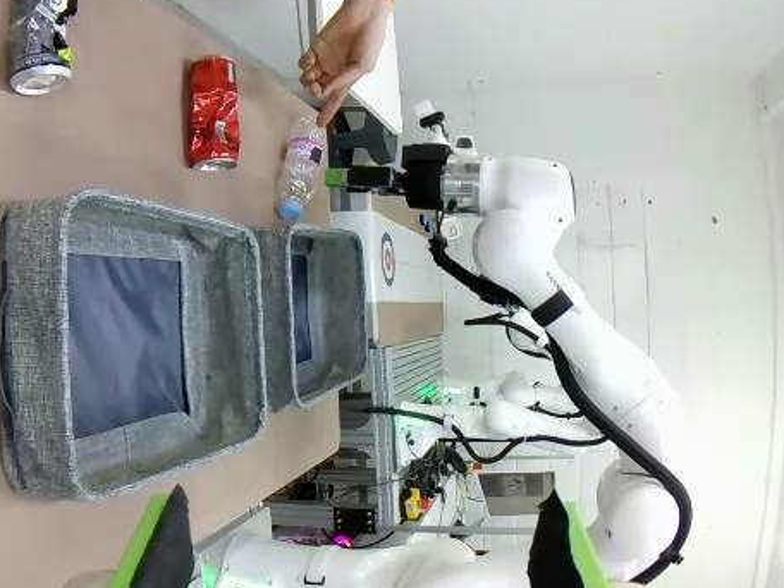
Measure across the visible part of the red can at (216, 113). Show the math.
Actual size ≈ 5.4 cm
Edges: (189, 113), (238, 113)
Size in pixels = 238 - 189 = 49 px
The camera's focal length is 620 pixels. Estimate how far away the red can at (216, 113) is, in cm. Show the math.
Depth = focal length * actual size / size in pixels = 620 * 5.4 / 49 = 68.3 cm
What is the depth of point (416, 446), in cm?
208.6
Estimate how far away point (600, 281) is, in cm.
332.6
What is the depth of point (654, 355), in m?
3.236
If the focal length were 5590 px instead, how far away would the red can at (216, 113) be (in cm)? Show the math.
Depth = focal length * actual size / size in pixels = 5590 * 5.4 / 49 = 616.0 cm
